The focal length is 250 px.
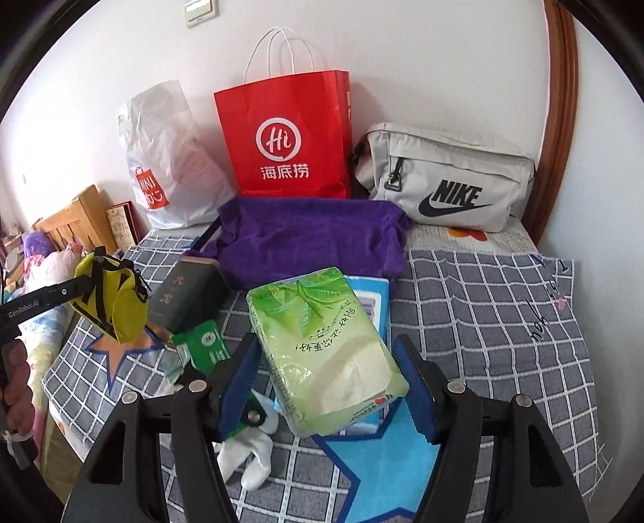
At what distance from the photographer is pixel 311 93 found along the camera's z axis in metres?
0.321

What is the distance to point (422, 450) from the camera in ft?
0.585

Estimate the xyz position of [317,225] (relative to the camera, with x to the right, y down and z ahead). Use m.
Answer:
(-0.017, -0.087, 0.438)

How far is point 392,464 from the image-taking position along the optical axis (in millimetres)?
174

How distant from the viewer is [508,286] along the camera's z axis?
31.4 centimetres

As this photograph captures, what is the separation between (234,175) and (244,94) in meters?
0.201

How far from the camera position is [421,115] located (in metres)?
0.412

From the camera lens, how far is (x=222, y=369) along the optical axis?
0.267 feet

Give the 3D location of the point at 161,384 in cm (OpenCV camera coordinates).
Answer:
(-21.1, 14.1, 24.0)

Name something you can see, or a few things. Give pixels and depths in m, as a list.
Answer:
- blue star (382, 467): 0.175 m
- checked cloth (503, 306): 0.290 m
- green sachet (207, 346): 0.226 m
- green tissue pack (326, 346): 0.100 m

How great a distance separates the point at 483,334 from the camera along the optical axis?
10.28 inches

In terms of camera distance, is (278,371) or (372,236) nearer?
(278,371)

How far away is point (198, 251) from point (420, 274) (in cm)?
36.2

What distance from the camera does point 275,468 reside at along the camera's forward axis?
18.0 cm

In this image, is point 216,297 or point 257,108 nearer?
point 216,297

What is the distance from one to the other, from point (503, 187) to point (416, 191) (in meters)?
0.173

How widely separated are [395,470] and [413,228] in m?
0.381

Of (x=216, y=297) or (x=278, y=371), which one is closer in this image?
(x=278, y=371)
